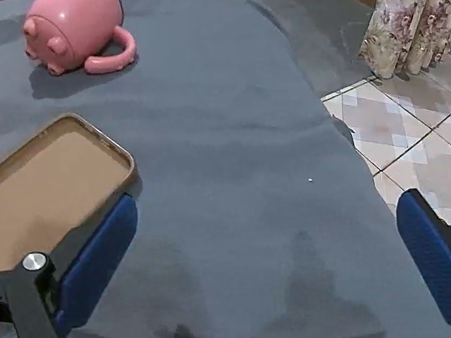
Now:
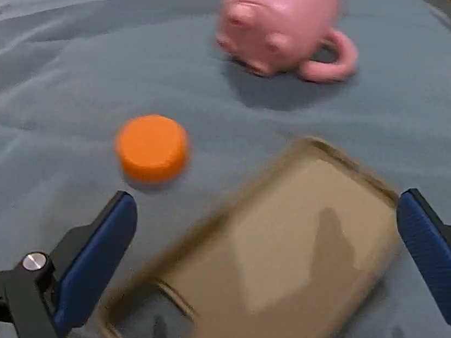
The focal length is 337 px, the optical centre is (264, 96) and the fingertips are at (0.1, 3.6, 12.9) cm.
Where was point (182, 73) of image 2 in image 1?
[3, 80]
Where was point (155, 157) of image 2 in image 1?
out of view
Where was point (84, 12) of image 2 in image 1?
out of view
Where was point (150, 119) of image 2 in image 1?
out of view
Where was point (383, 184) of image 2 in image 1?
[119, 148]
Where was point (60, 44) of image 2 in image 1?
out of view
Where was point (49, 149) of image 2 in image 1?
out of view
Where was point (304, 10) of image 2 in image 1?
[79, 15]
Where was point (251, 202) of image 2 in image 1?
[16, 164]
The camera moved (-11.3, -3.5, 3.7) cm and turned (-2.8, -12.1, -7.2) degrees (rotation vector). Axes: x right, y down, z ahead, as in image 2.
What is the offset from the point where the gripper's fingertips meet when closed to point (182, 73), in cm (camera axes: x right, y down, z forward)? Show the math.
Match in image 1: (3, 80)
Lens distortion: too large to triangulate
Depth ≈ 23.3 cm
Right of the camera = (x - centre x) * depth / focal length = (182 - 264) * 23.3 / 337 = -5.7 cm
Down from the camera = (y - centre y) * depth / focal length = (73 - 96) * 23.3 / 337 = -1.6 cm
From the fingertips = (right, down, depth) - fingertips = (-5.7, -1.6, 23.3) - (0.1, 3.6, 12.9) = (-5.8, -5.2, 10.4) cm
Between the fingers? no
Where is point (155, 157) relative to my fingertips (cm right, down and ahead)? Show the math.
Match in image 1: out of view, so can't triangulate
Depth ≈ 16.8 cm
Right of the camera ≈ -5.7 cm
Down from the camera ≈ 3.2 cm
From the fingertips = (right, down, depth) - fingertips = (-5.7, 3.2, 16.8) - (0.1, 3.6, 12.9) = (-5.8, -0.4, 3.9) cm
Between the fingers? no
